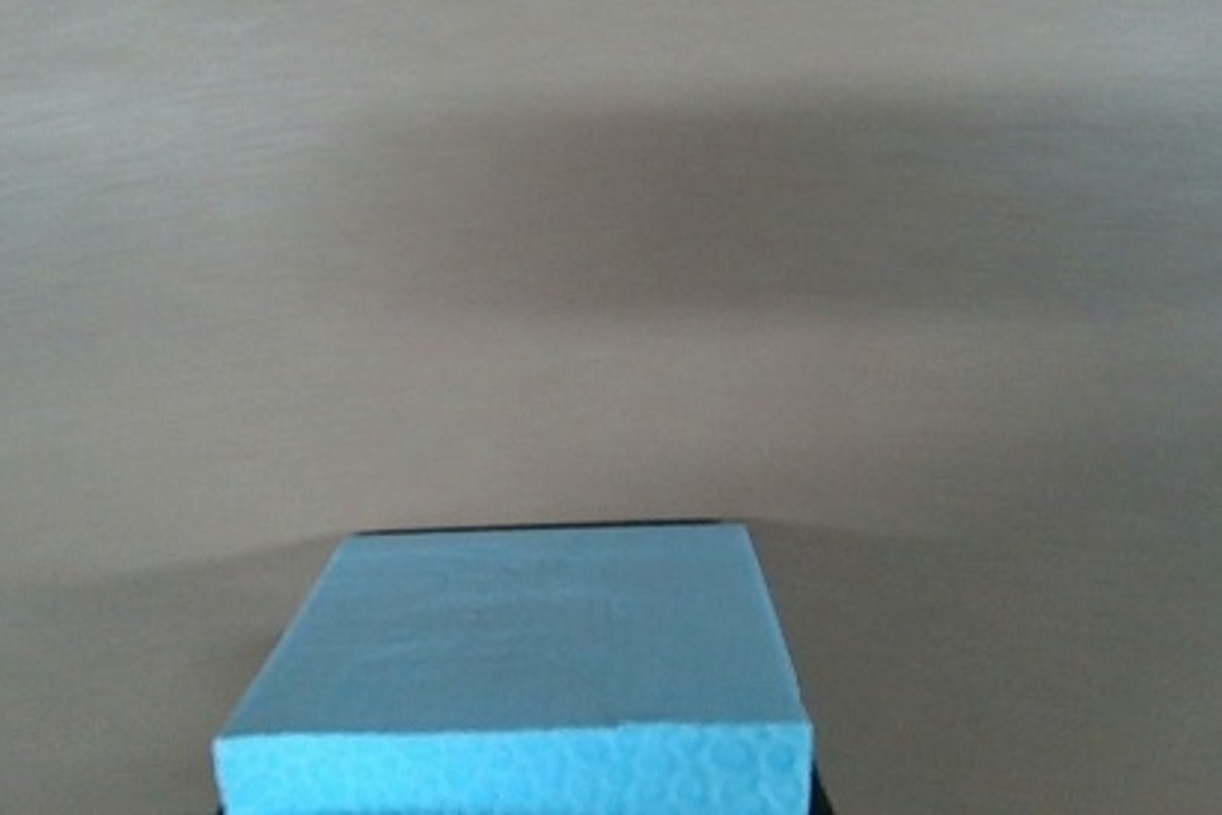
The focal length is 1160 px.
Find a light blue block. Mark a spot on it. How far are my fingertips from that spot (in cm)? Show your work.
Where the fingertips would meet: at (543, 811), depth ~ 16.4 cm
Light blue block: at (518, 751), depth ~ 11.9 cm
Forward = object depth - fingertip depth = 11.9 - 16.4 = -4.5 cm
Right of the fingertips ~ 0.0 cm
Down from the fingertips ~ -2.3 cm
Distance = sqrt(forward**2 + right**2 + down**2) = sqrt((-4.5)**2 + 0.0**2 + (-2.3)**2) = 5.1 cm
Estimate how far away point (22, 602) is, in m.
0.176
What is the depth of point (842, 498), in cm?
18.0
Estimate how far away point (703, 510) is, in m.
0.179
